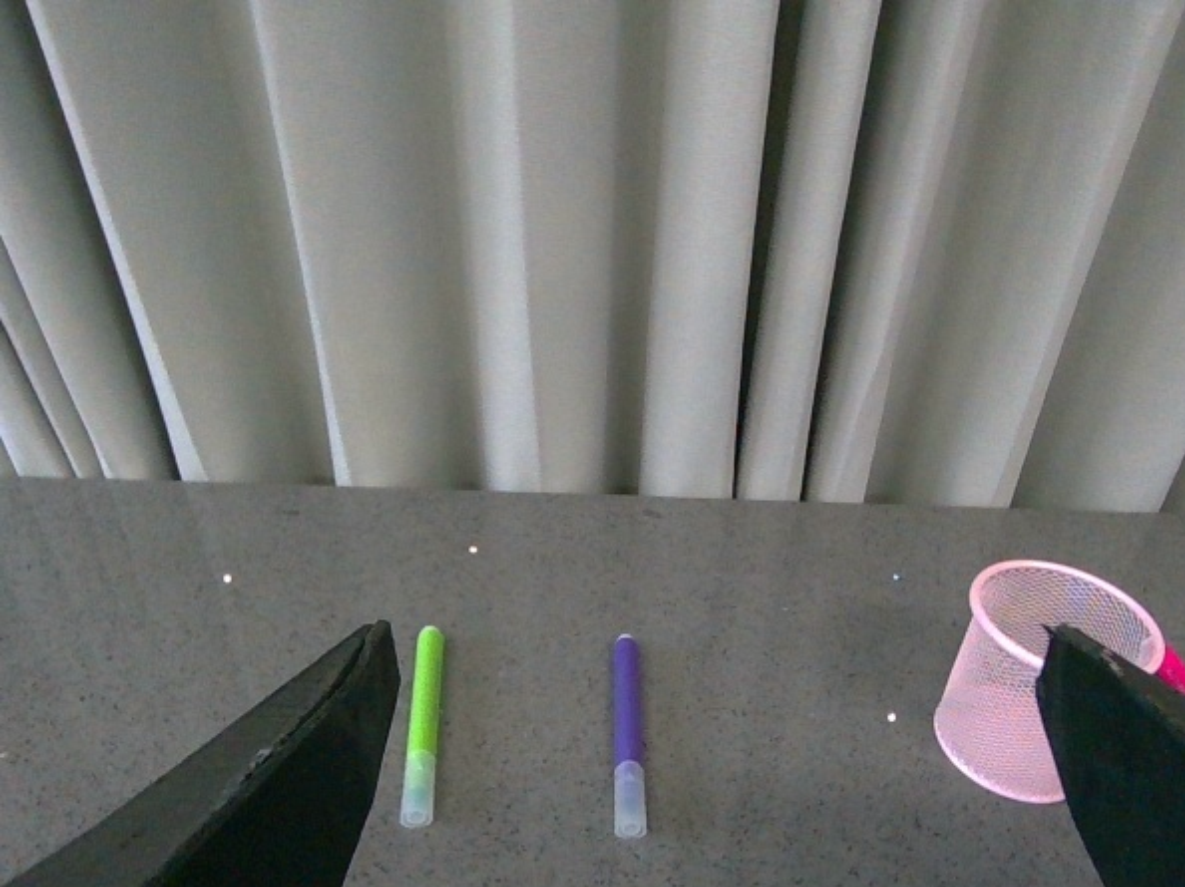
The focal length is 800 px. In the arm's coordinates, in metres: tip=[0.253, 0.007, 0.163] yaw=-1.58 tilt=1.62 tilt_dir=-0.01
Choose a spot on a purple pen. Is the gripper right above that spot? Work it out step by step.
Purple pen: pixel (625, 730)
Spot straight below the gripper: below the image
Offset right in the image ≈ -0.008 m
Offset up in the image ≈ 0.251 m
Image right, in the arm's axes = (cos(yaw), sin(yaw)) = (cos(-1.58), sin(-1.58)) = (-0.009, -1.000)
Image up, in the arm's axes = (-sin(yaw), cos(yaw)) = (1.000, -0.009)
Move = offset right * image right + offset up * image up = -0.008 * (-0.009, -1.000) + 0.251 * (1.000, -0.009) = (0.251, 0.006) m
New position = tip + move = (0.253, 0.007) + (0.251, 0.006) = (0.504, 0.013) m
Length of the move = sqrt(0.251^2 + 0.006^2) = 0.251 m
Lined up (within 0.02 m)? 0.251 >= 0.02, so no
